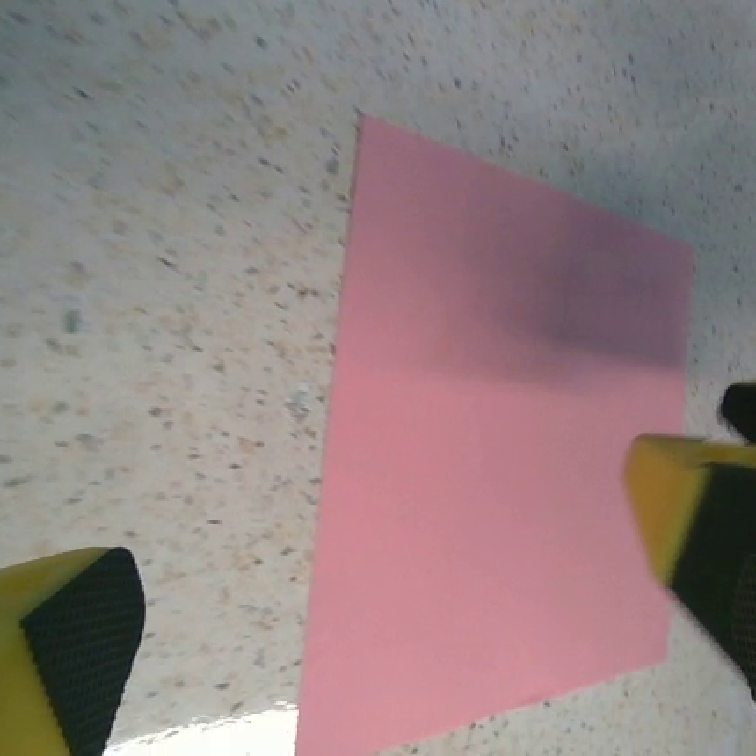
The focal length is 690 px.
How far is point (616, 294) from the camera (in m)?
0.29
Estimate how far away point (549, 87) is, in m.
0.27
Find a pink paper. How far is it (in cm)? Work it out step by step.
Pixel: (516, 324)
Edges: (478, 718), (534, 181)
Size in the image = √((534 − 478)² + (718 − 181)²) = 540 px
Actual size ≈ 19.7 cm
Distance = focal length × actual size / size in the image = 690 × 19.7 / 540 = 25.2 cm
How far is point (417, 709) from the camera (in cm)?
22.3
